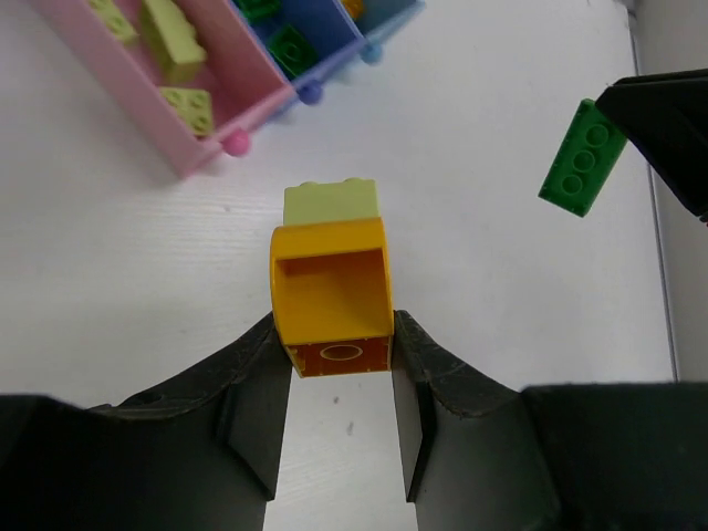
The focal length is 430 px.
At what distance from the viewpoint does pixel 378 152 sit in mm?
396

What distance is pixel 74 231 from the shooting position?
0.884 feet

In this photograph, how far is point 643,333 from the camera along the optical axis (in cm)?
61.0

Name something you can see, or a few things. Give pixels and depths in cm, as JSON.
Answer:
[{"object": "pink bin", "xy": [166, 122], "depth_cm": 25.3}, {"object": "pale yellow-green brick", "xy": [330, 202], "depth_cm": 14.1}, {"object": "orange-yellow brick", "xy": [332, 282], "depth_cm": 12.1}]

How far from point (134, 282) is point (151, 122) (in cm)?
10.4

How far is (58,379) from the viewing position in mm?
259

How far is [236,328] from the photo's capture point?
0.316m

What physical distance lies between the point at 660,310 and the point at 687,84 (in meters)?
0.553

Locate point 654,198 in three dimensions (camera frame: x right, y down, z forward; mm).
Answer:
(462, -114, 666)

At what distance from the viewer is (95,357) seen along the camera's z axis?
0.885 feet

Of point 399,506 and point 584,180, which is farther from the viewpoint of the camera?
point 399,506

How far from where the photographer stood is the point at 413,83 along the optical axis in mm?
424

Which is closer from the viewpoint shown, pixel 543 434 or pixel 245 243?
pixel 543 434

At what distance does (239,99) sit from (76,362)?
0.210 metres

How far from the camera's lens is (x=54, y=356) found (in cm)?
25.9

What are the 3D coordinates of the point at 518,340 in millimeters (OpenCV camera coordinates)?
(176, 75, 472)

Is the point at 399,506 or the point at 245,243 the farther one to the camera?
the point at 399,506

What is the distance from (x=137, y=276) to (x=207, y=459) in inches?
9.94
